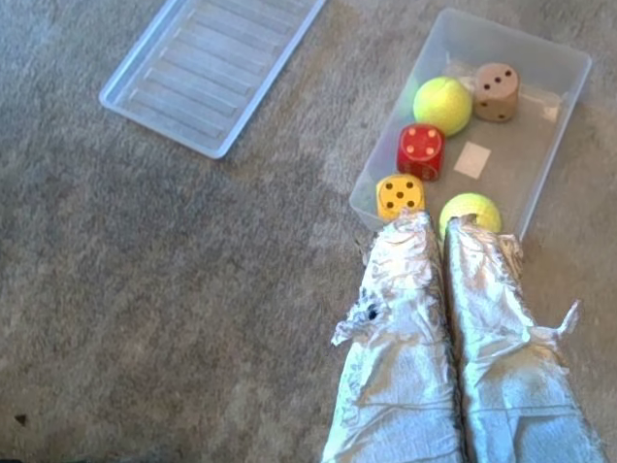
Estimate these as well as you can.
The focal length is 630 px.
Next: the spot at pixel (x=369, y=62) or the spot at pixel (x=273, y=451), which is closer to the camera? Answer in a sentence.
The spot at pixel (x=273, y=451) is in front.
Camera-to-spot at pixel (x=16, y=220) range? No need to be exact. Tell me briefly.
Roughly 32 inches from the viewpoint.
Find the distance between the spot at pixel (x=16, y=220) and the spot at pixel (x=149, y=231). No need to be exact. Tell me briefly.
roughly 7 inches
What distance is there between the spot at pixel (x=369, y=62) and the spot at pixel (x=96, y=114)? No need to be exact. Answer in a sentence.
I get 14 inches.
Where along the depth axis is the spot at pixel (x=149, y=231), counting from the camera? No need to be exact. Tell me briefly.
Approximately 30 inches.
